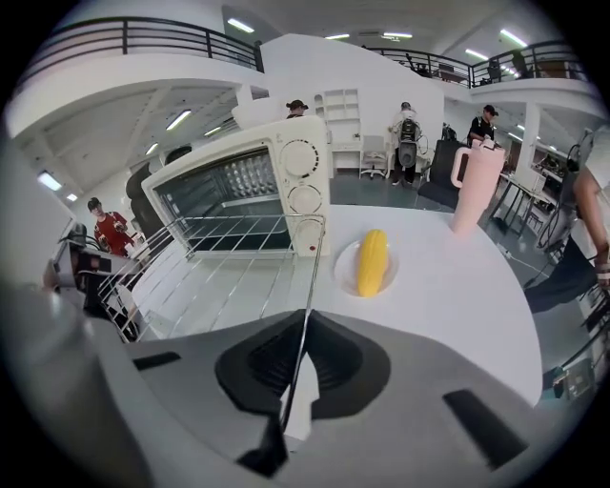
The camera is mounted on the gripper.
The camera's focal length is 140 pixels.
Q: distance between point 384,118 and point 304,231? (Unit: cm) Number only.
364.6
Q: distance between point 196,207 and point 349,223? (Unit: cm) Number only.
47.5
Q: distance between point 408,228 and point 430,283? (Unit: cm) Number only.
18.9
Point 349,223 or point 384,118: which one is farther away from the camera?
point 384,118
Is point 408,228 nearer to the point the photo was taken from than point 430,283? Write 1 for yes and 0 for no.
0
